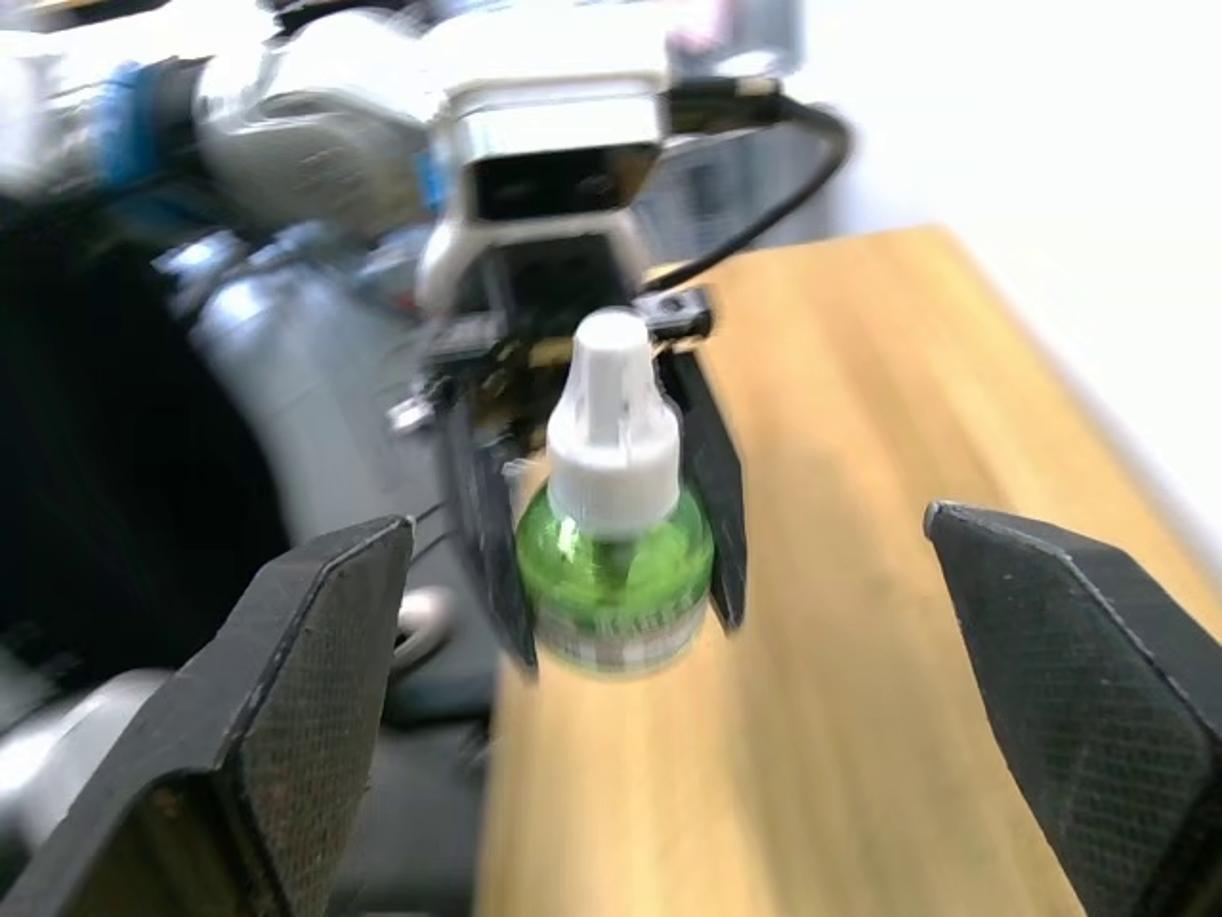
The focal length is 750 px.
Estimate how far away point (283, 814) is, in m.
0.063
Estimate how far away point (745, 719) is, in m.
0.270
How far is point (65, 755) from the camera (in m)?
0.297
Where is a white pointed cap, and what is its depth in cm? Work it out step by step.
Position in the image: (613, 428)
Edge pixels: (548, 424), (678, 424)
Apparent size = 678 - 548 = 130 px
Actual size: about 2.3 cm
Depth = focal length * actual size / apparent size = 750 * 2.3 / 130 = 13.3 cm
